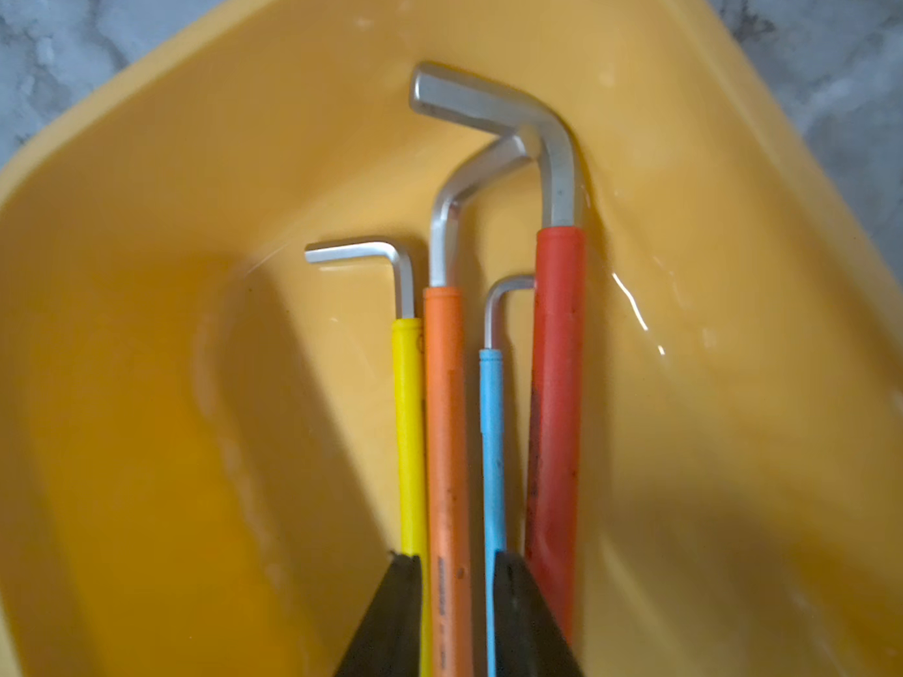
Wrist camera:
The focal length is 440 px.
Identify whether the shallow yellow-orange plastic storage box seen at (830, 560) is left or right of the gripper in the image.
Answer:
Right.
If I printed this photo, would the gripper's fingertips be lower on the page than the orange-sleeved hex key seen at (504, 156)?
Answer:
Yes.
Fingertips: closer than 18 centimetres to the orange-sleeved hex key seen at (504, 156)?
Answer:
Yes
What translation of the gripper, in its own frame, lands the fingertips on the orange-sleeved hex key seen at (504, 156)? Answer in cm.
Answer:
You'd move 1.2 centimetres right, 7.2 centimetres up and 6.7 centimetres forward.
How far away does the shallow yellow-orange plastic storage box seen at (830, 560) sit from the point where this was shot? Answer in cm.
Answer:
11.1 centimetres or so.
